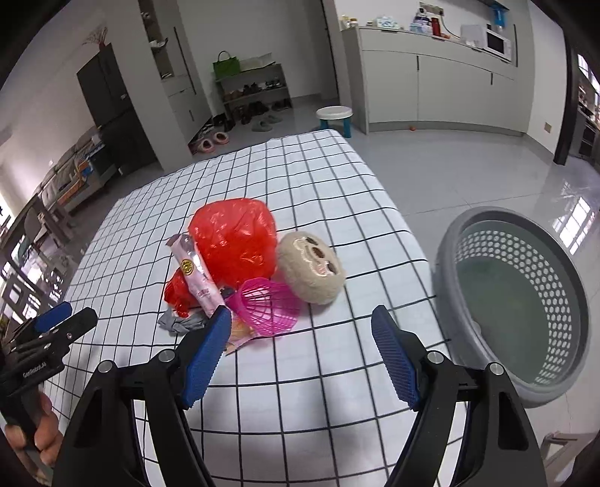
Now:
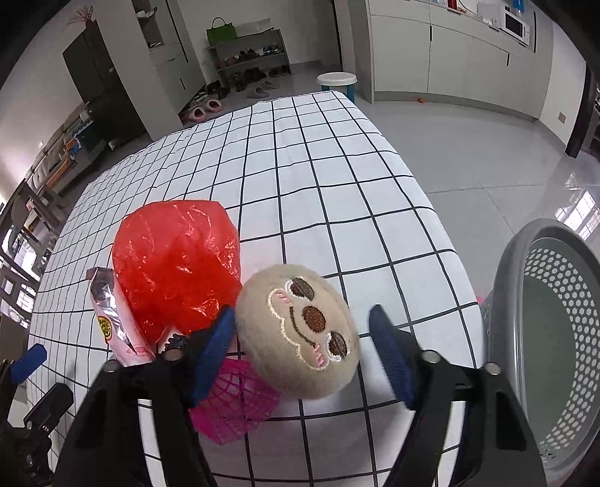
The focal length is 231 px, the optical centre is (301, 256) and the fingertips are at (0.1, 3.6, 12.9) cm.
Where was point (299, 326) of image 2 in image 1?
[310, 253]
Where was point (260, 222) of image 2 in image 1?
[282, 221]
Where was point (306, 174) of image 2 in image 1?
[310, 191]
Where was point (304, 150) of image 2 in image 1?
[308, 177]
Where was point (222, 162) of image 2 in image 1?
[248, 185]
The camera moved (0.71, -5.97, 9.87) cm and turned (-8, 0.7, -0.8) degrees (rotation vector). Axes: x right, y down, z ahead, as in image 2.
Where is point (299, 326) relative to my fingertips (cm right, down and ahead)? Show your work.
Same point in image 1: (310, 253)
Lens distortion: small
Corrected for the turn = (310, 253) rotated by (8, -0.7, 0.8) degrees = (308, 221)
Disparity in y = 221 - 326 = -105 px
Pixels from centre = 221 - 256 = -35 px
Depth = (focal length * move down - pixels from centre * move ahead) / disparity = (231 * (-5.97) - (-35) * 9.87) / (-105) = (-1379.07 - (-345.45)) / (-105) = -1033.62 / (-105) = 9.8 cm
Right of the camera = (x - centre x) * depth / focal length = (299 - 301) * 9.8 / 231 = -0.1 cm
Down from the camera = (y - centre y) * depth / focal length = (326 - 256) * 9.8 / 231 = 3.0 cm
From the fingertips = (right, down, depth) - fingertips = (-0.1, 3.0, 9.8) - (0.1, 3.6, 12.9) = (-0.2, -0.6, -3.1) cm
Between the fingers? maybe
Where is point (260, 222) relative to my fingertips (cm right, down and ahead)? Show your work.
Same point in image 1: (282, 221)
Lens distortion: small
Corrected for the turn = (282, 221) rotated by (8, -0.7, 0.8) degrees = (279, 187)
Disparity in y = 187 - 222 = -35 px
Pixels from centre = 187 - 256 = -69 px
Depth = (focal length * move down - pixels from centre * move ahead) / disparity = (231 * (-5.97) - (-69) * 9.87) / (-35) = (-1379.07 - (-681.03)) / (-35) = -698.04 / (-35) = 19.9 cm
Right of the camera = (x - centre x) * depth / focal length = (260 - 301) * 19.9 / 231 = -3.5 cm
Down from the camera = (y - centre y) * depth / focal length = (222 - 256) * 19.9 / 231 = -2.9 cm
From the fingertips = (right, down, depth) - fingertips = (-3.5, -2.9, 19.9) - (0.1, 3.6, 12.9) = (-3.6, -6.5, 7.0) cm
Between the fingers? no
